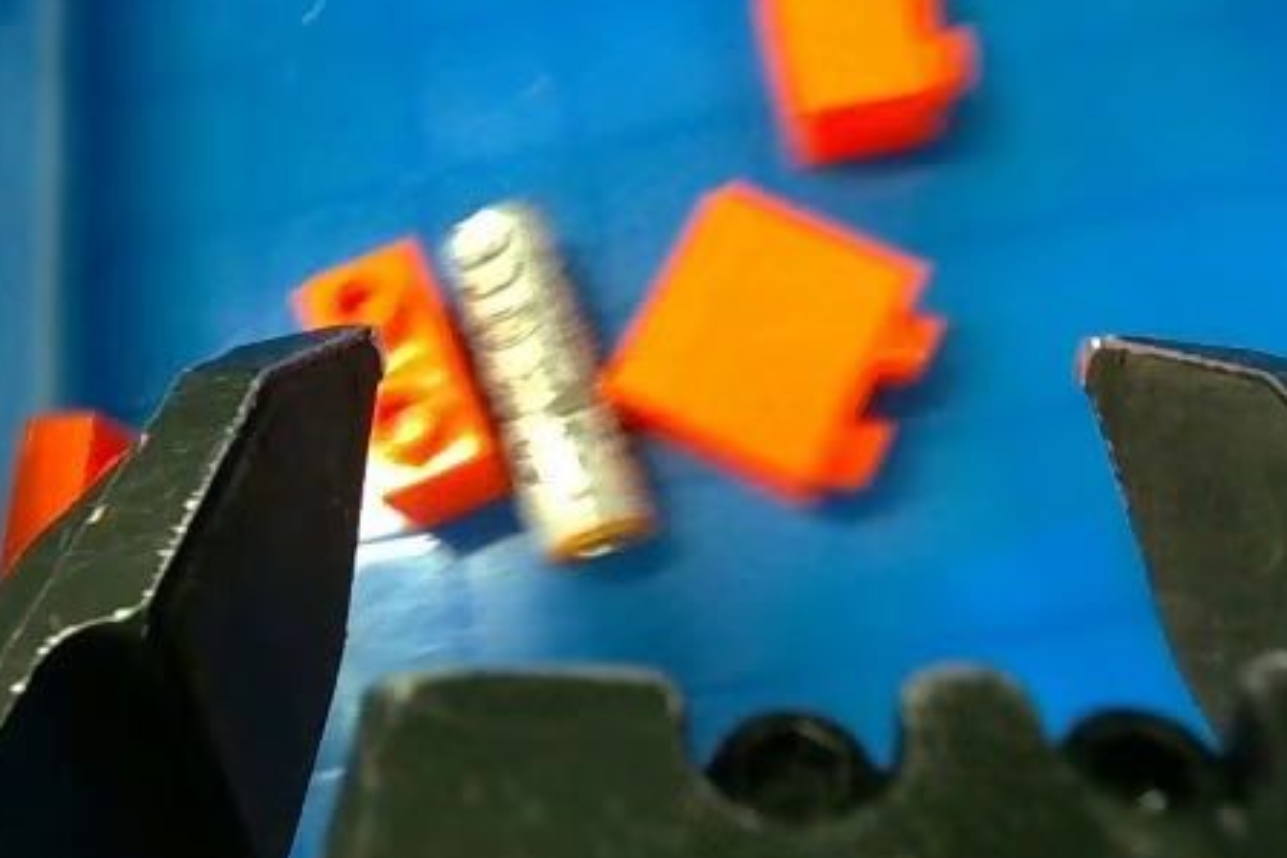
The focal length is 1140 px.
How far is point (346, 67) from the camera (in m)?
0.188
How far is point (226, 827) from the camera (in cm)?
6.6
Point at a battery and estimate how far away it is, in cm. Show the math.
Position in the image: (542, 378)
Opposite edges: (487, 209), (602, 554)
Size in the image = sqrt((602 - 487)^2 + (554 - 209)^2) = 364 px
Physical size: about 5.1 cm
Distance from the camera = focal length * physical size / size in the image = 1140 * 5.1 / 364 = 16.0 cm
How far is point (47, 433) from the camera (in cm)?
15.5
